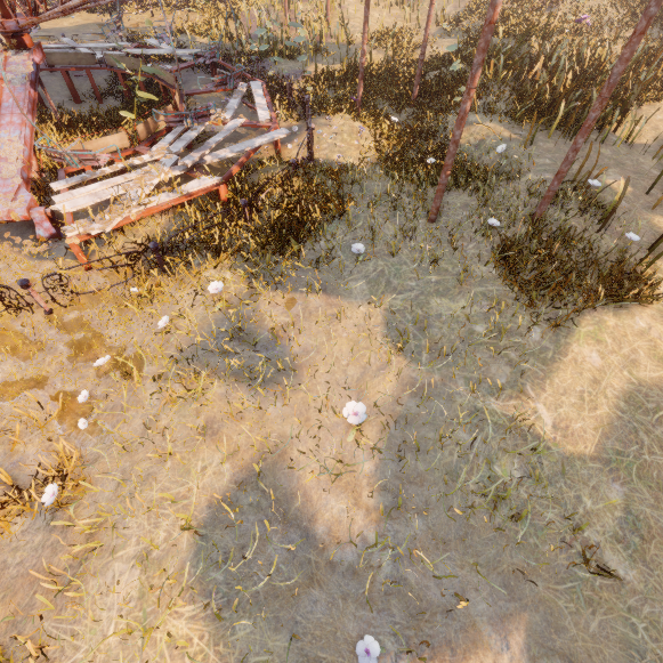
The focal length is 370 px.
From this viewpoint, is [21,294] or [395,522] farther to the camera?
[21,294]

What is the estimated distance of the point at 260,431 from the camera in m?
5.14

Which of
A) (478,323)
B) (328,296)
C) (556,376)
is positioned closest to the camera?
(556,376)

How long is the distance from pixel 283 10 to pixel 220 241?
18707 millimetres

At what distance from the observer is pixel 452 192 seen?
8165mm

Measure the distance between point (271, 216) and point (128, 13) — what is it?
19659mm

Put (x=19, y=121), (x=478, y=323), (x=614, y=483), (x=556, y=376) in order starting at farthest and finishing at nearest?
1. (x=19, y=121)
2. (x=478, y=323)
3. (x=556, y=376)
4. (x=614, y=483)

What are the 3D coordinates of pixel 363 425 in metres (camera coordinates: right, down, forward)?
(0.46, 1.32, 5.25)

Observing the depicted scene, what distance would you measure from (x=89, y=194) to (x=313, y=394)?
20.3 feet

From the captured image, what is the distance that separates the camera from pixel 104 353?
607cm

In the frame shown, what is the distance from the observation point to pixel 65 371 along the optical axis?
19.1ft

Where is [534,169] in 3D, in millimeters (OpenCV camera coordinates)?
(5089, -4061, 8896)

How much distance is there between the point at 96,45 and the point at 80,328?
1306 centimetres

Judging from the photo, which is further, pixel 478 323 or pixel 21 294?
pixel 21 294

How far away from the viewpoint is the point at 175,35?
1677 cm

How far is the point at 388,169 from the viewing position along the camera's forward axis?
34.2 feet

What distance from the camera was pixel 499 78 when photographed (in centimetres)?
1085

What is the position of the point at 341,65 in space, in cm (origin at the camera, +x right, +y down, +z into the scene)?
(45, -1119, 1496)

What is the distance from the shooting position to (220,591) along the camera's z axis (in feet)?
13.2

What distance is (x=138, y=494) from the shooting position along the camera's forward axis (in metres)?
4.55

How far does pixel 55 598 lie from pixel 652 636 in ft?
20.0

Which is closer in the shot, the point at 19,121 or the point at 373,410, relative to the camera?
the point at 373,410

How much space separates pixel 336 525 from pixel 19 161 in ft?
30.6
